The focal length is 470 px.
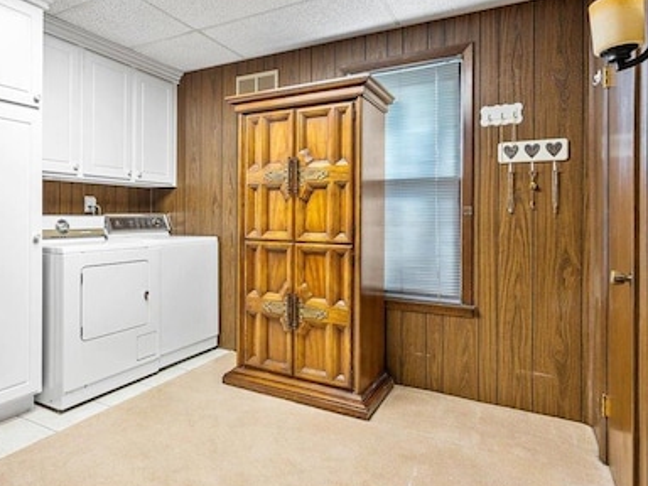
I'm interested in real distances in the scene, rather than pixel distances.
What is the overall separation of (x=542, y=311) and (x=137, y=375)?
2.59 m

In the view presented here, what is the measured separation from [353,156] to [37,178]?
182 centimetres

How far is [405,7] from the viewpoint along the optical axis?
2.89 meters

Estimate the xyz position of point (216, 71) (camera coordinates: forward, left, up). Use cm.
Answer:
(387, 93, 147)

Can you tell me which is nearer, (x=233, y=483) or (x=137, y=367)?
(x=233, y=483)

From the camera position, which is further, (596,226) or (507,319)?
(507,319)

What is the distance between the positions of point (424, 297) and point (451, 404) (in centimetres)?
66

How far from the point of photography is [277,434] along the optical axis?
248 cm

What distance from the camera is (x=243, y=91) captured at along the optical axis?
376cm

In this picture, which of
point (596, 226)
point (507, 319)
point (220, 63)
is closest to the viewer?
point (596, 226)

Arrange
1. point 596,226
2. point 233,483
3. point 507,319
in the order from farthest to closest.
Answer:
point 507,319, point 596,226, point 233,483

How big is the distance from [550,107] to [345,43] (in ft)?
4.72

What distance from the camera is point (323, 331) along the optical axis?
292 cm

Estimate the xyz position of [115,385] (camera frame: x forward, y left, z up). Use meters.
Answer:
(2.96, 1.36, -0.92)

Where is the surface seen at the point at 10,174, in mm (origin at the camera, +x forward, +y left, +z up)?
(2334, 1684, 367)

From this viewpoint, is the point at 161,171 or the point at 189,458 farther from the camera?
the point at 161,171

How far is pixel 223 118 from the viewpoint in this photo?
385cm

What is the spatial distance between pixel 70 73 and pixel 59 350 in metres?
1.83

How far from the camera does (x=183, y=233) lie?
4.09 m

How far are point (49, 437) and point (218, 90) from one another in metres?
2.82

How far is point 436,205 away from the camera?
3179 millimetres

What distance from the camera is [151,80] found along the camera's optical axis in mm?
3695

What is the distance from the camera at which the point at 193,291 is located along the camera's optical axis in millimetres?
3646
